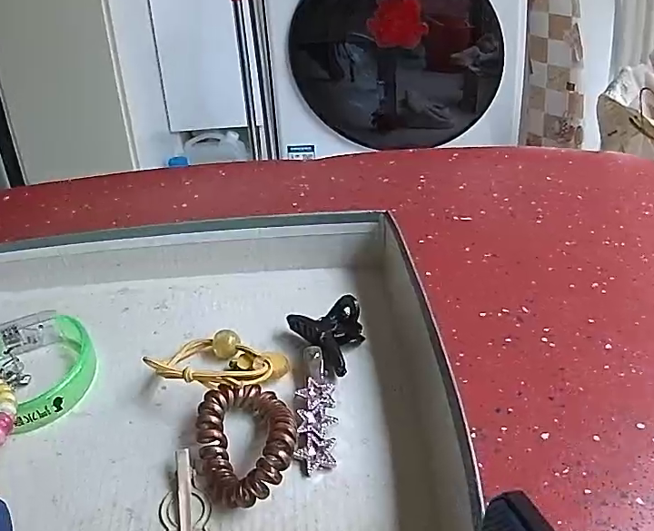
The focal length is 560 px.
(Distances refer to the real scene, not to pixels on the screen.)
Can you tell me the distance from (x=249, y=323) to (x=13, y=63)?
94.2 centimetres

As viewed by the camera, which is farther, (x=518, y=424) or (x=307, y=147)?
(x=307, y=147)

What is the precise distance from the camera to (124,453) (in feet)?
0.685

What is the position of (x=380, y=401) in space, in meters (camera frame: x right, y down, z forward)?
(0.023, 0.058, 0.235)

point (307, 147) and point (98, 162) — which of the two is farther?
point (307, 147)

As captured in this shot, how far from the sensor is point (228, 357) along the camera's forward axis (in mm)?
255

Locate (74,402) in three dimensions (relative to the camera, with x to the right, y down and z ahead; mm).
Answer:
(-113, 60, 228)

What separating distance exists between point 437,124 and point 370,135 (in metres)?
0.163

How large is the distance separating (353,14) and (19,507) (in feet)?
3.872

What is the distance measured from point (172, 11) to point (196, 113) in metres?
0.265

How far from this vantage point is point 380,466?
0.206 m

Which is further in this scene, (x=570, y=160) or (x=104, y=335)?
(x=570, y=160)

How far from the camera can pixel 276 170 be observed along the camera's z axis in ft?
1.488

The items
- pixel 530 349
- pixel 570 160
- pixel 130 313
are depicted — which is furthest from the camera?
pixel 570 160

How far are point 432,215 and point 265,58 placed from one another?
819mm

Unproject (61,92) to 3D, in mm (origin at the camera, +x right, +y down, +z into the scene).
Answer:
(-492, -348, 952)

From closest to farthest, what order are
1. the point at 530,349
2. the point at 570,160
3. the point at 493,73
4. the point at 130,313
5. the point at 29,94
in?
1. the point at 530,349
2. the point at 130,313
3. the point at 570,160
4. the point at 29,94
5. the point at 493,73

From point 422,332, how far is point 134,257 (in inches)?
6.79

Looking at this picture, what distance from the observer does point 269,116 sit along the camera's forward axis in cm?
118.2

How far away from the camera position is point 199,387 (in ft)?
0.793

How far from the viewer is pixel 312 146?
1.319m

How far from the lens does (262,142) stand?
121.7cm

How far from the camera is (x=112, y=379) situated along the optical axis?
245 mm
